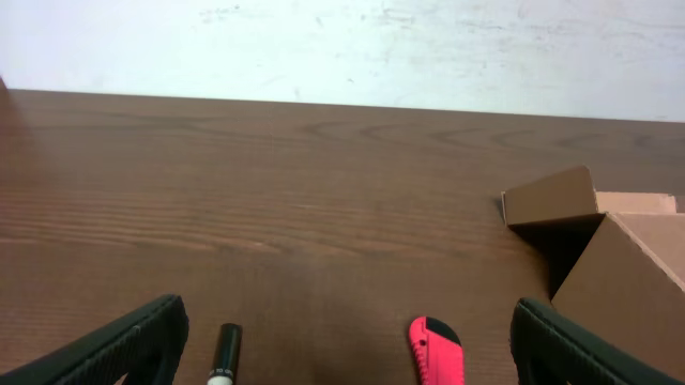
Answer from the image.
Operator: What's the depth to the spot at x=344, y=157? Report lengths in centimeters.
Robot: About 46.0 cm from the camera.
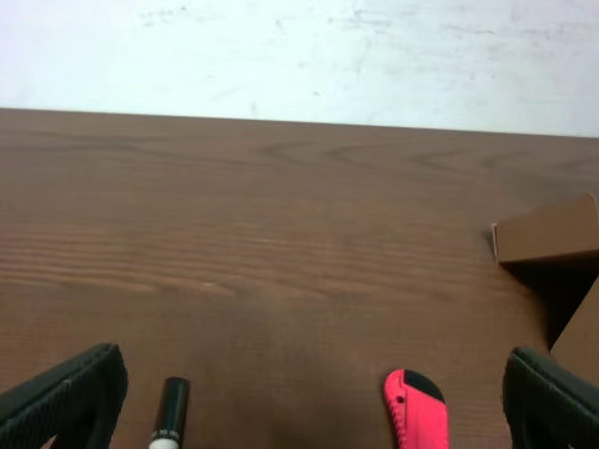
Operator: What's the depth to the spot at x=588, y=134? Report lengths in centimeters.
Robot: About 58.2 cm from the camera.
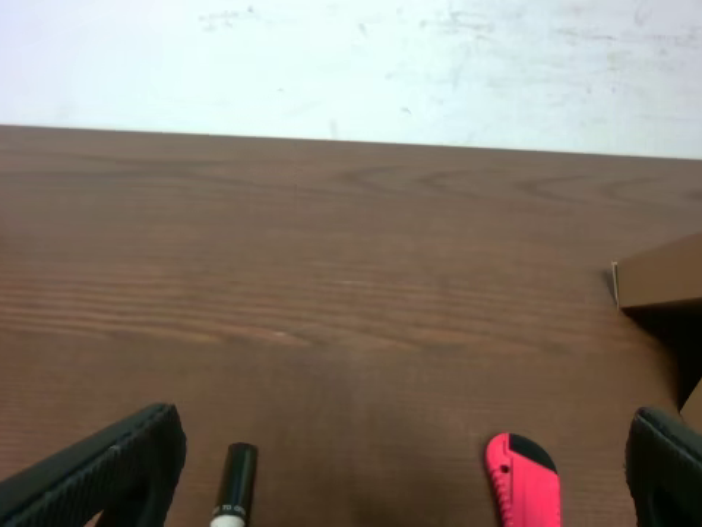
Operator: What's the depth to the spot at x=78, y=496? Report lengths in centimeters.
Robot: About 7.3 cm from the camera.
